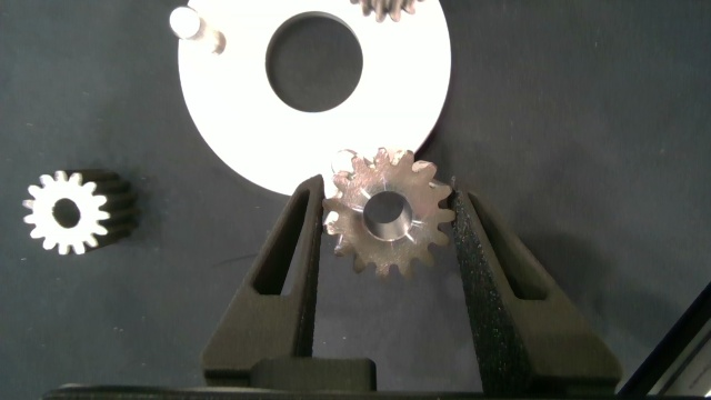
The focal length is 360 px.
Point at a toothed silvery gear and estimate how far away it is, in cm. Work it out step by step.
Location: (82, 209)
Edge pixels: (78, 171), (82, 253)
Apparent size = sqrt((82 - 78)**2 + (253 - 171)**2) = 82 px
Actual size ~ 4.0 cm
Distance from the camera = focal length * actual size / apparent size = 360 * 4.0 / 82 = 17.6 cm
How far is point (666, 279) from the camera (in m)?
0.198
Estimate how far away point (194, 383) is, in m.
0.206
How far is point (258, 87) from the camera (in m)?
0.179
